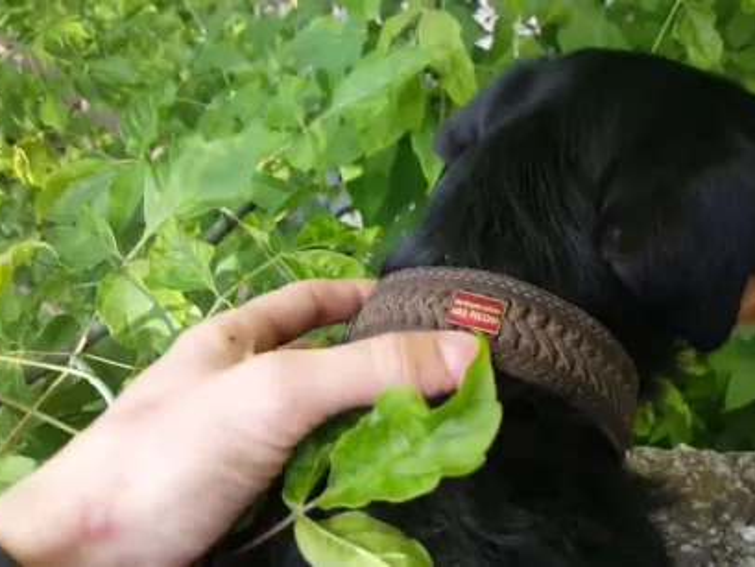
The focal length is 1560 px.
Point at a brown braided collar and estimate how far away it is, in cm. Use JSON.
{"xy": [515, 335], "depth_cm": 51.8}
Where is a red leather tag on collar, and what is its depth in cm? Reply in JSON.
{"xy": [477, 313], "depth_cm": 51.5}
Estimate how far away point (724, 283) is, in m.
0.590
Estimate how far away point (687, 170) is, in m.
0.568
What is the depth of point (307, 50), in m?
0.634
